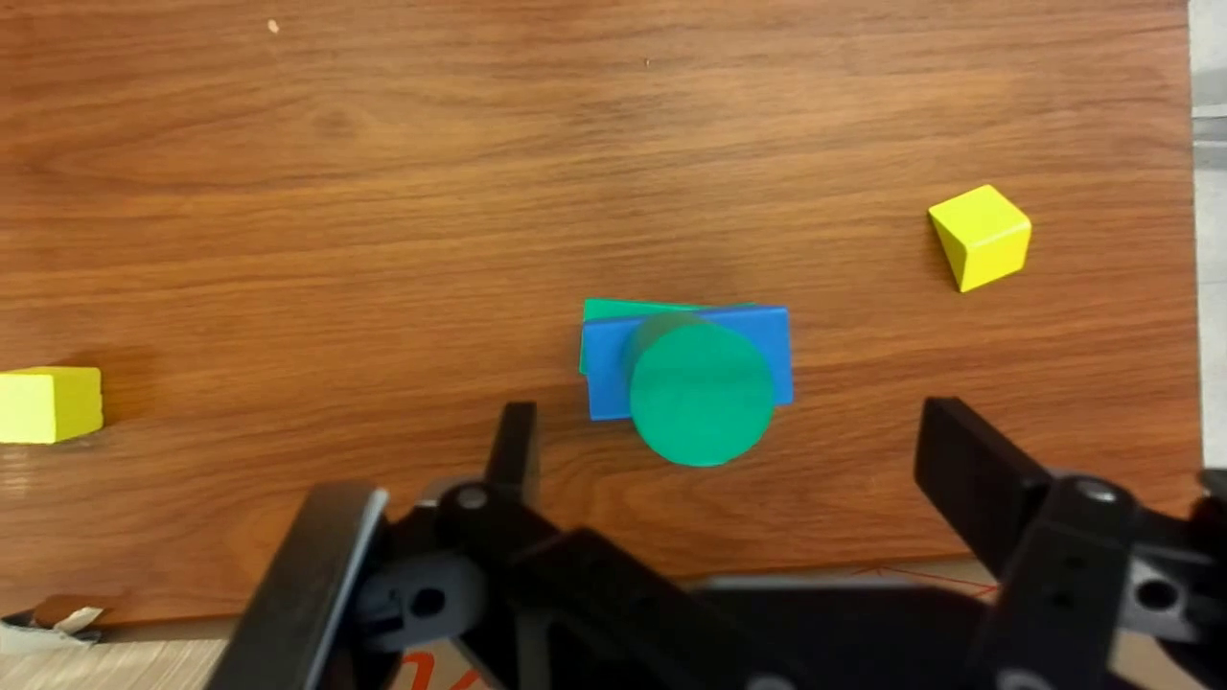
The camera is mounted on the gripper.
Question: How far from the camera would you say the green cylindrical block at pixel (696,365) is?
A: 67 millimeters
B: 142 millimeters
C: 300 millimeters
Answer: B

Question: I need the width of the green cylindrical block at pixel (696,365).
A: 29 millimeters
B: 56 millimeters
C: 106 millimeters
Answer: A

